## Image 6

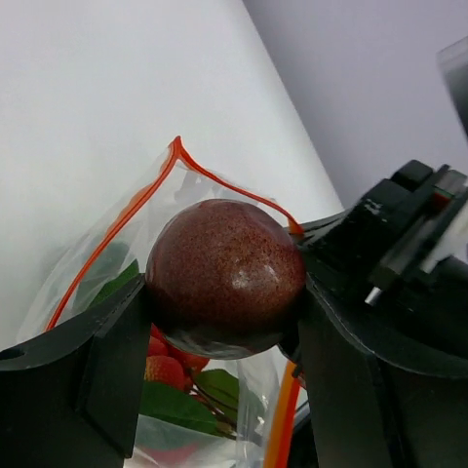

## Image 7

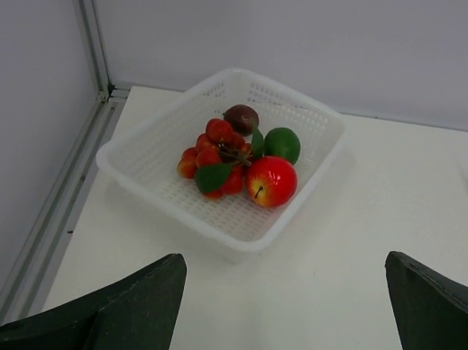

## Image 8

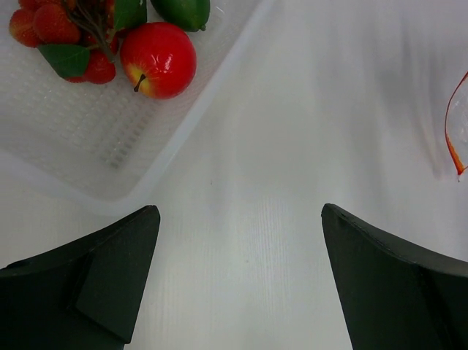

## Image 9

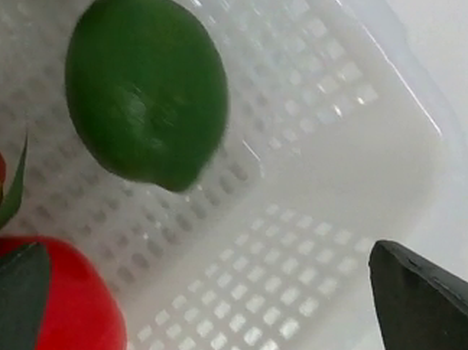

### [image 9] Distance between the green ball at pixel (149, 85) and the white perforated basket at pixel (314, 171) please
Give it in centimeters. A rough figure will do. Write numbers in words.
eight centimetres

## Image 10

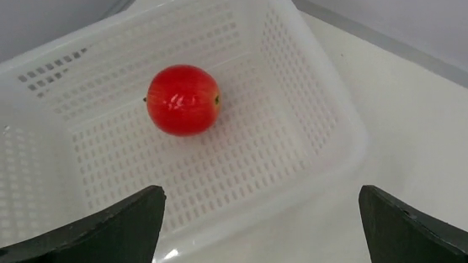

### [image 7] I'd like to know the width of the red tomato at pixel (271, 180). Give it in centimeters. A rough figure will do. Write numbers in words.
eight centimetres

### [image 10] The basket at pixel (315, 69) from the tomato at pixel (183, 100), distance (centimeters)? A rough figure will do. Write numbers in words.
fourteen centimetres

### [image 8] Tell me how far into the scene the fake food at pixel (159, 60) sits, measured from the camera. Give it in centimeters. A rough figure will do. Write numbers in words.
twenty-nine centimetres

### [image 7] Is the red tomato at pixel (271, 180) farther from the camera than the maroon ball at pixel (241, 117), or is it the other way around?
the maroon ball

